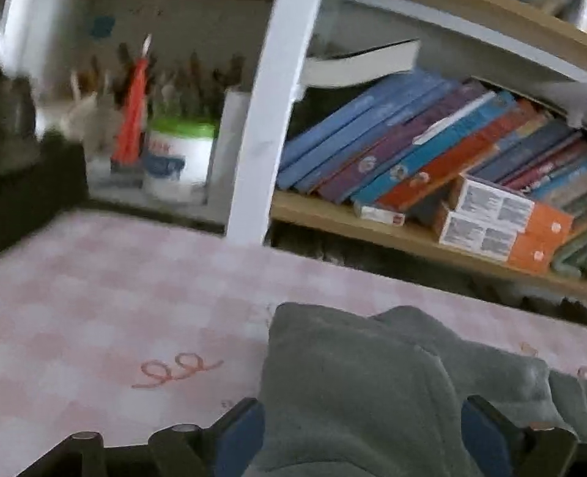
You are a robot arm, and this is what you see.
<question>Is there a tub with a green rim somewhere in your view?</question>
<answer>Yes, there is.</answer>
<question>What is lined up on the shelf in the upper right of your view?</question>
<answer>It's a row of books, leaning to one side.</answer>
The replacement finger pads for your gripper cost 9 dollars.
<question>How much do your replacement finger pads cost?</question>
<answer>They cost 9 dollars.</answer>
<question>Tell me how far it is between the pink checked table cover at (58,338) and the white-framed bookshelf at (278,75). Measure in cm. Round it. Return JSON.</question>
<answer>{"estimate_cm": 30}</answer>
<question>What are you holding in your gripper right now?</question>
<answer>I don't appear to be holding anything; my gripper's fingers are open in front of the grey cloth.</answer>
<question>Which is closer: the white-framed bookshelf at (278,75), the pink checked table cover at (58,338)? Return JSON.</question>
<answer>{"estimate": "pink checked table cover"}</answer>
